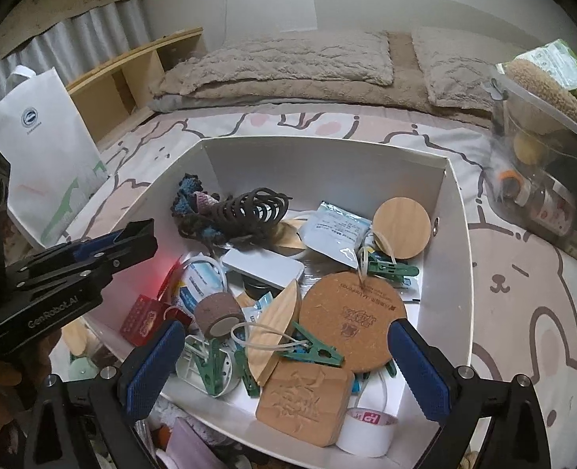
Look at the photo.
Prompt: The point at 196,176 or the point at 251,352, farther from camera? Format: JSON
Response: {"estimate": "point at 196,176"}

Prompt: When you look at this photo, can you tell me which of the two, the point at 396,64 or the point at 128,76, is positioned farther away from the camera that took it? Format: JSON
Response: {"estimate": "point at 128,76"}

Prompt: the depth at the point at 266,245? Use inches. Format: JSON
Response: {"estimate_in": 11.0}

Prompt: Guess how far the point at 254,91 is from the lens. Use inches. Format: JSON
Response: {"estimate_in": 25.2}

